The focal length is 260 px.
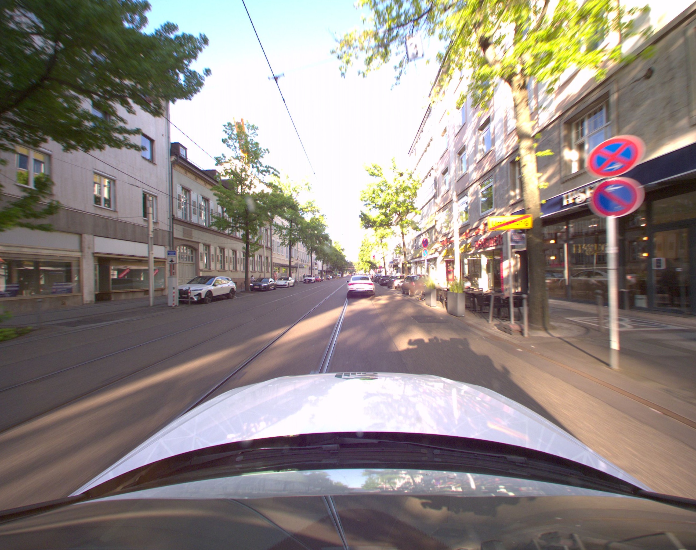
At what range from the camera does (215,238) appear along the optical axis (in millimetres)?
26940

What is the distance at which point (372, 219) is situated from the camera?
76.7 ft

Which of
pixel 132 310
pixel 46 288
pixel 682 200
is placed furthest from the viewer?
pixel 46 288

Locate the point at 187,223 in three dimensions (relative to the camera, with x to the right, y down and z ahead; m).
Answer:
(-14.32, -4.30, 22.51)

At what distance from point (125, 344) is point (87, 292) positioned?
12.2m

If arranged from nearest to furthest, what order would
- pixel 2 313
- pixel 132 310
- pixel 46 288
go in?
1. pixel 2 313
2. pixel 132 310
3. pixel 46 288

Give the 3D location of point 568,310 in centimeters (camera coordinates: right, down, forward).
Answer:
(746, 126, 904)

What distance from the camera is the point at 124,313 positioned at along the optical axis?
11.2 metres

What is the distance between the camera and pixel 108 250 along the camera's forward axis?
602 inches

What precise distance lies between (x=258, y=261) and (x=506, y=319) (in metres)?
35.9

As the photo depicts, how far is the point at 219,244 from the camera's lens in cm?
2786

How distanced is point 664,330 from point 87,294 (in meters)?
22.8

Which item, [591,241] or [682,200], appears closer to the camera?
[682,200]

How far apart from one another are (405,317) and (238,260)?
28406mm

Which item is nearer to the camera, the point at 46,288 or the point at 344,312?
the point at 344,312

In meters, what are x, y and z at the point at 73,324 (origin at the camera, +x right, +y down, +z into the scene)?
(-9.26, 1.65, 8.64)

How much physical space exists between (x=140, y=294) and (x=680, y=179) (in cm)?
2595

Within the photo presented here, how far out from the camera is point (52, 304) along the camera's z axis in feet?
40.9

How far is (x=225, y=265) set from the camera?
29006 mm

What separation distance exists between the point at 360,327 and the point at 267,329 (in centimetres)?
261

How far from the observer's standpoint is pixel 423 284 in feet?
50.0

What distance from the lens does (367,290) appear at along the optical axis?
1596 centimetres

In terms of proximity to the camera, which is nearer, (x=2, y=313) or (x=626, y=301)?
(x=2, y=313)
